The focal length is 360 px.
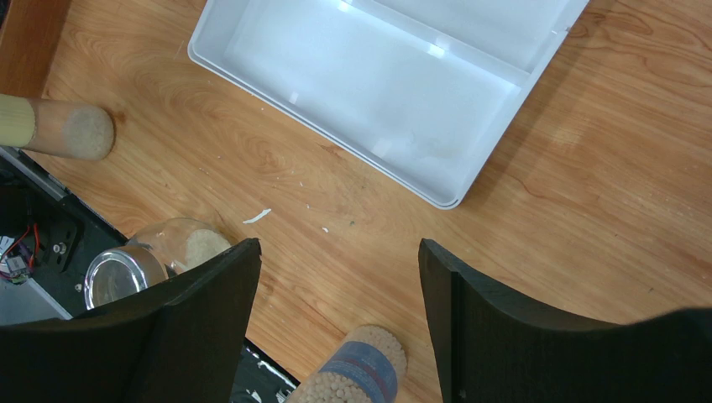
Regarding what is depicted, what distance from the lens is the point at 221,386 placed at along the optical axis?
0.10 m

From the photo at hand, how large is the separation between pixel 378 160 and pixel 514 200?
0.11 meters

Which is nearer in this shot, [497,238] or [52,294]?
[497,238]

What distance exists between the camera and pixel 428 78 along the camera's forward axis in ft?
0.94

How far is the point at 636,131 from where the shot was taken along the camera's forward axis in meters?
0.24

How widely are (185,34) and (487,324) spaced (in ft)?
1.34

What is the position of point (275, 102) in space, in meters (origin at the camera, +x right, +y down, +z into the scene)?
(-0.062, -0.078, 0.290)

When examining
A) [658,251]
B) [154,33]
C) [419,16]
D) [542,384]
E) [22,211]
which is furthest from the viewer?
[22,211]

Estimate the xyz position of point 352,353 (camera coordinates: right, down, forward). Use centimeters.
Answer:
(0.0, 10.6, 25.0)

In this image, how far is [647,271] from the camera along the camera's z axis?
0.24 metres

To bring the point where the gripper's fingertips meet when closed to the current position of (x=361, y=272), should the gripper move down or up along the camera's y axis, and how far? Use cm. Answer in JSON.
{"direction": "down", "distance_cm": 4.3}

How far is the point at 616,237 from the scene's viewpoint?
0.25m

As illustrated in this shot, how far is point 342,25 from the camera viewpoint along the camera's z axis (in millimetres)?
309

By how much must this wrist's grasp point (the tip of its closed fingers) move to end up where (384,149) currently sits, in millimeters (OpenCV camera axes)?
(32, -61, 150)

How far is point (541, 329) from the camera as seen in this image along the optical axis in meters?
0.05

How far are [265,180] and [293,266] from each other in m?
0.08

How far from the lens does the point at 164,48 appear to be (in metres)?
0.38

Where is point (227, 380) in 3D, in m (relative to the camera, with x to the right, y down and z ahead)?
(-0.039, 0.056, 0.111)

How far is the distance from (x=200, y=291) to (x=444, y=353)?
71 millimetres

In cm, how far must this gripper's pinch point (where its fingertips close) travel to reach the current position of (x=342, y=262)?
17.1

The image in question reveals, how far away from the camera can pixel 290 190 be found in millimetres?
332

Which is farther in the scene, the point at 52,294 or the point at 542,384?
the point at 52,294

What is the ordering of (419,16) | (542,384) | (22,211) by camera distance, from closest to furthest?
(542,384), (419,16), (22,211)

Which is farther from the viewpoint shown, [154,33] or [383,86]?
[154,33]

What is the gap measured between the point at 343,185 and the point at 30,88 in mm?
425

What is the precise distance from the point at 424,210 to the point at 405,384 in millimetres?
146

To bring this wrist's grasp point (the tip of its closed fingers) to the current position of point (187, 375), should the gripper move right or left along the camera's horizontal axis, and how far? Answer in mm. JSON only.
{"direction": "left", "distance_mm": 33}
